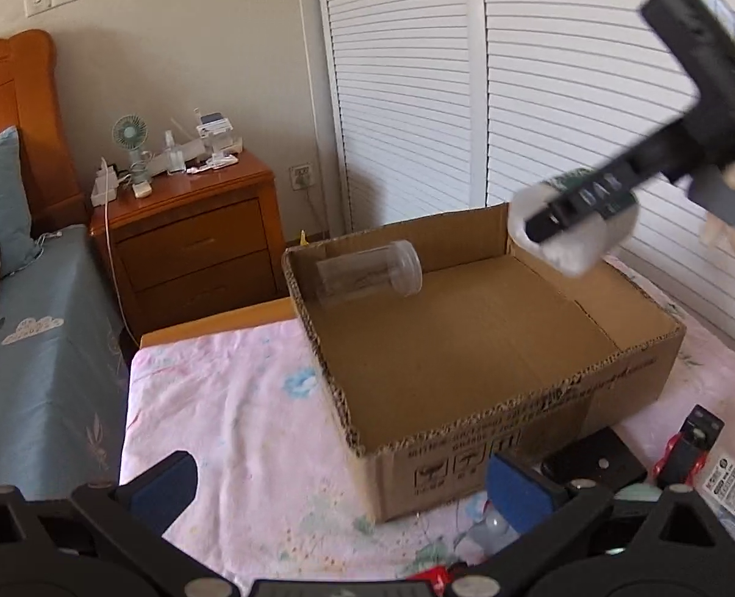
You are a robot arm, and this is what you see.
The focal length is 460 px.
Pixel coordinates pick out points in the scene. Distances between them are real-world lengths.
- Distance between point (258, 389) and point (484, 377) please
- Close to 18.2 centimetres.
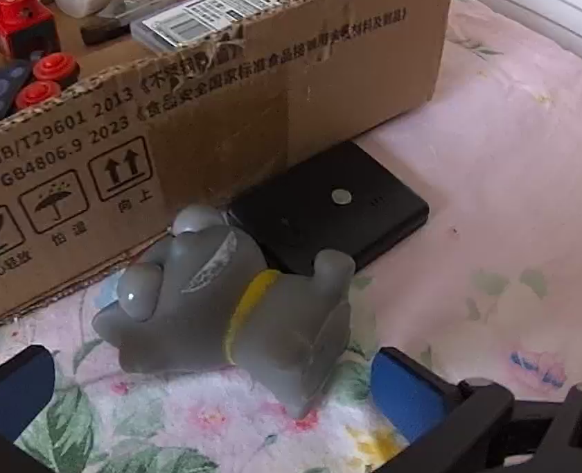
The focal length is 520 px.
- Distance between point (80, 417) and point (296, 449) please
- Close to 6.8 centimetres.
